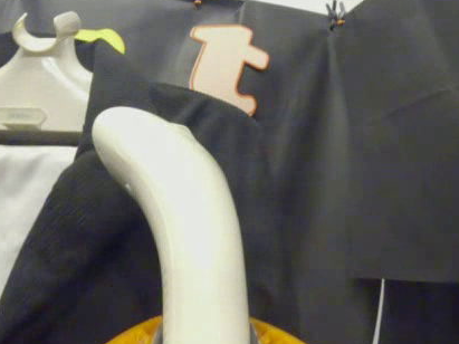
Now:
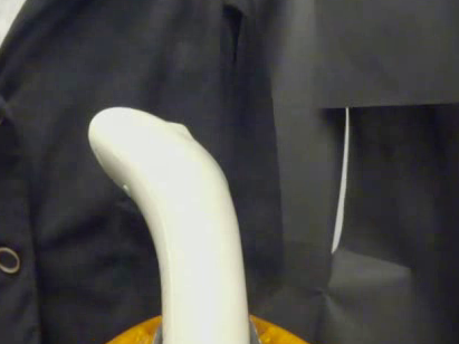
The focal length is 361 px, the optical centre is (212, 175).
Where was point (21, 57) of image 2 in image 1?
out of view
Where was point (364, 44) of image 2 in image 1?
[405, 209]
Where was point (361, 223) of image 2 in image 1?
out of view
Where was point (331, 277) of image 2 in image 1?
out of view
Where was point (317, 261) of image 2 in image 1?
out of view
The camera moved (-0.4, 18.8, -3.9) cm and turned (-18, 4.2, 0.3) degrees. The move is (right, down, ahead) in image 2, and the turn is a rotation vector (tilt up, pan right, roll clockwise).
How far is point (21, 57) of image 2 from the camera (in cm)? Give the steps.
Same point in image 1: out of view, so can't triangulate
Estimated depth ≈ 24.7 cm
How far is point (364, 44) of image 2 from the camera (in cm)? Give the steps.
Same point in image 1: (405, 209)
Lens distortion: too large to triangulate
Estimated depth ≈ 63.8 cm
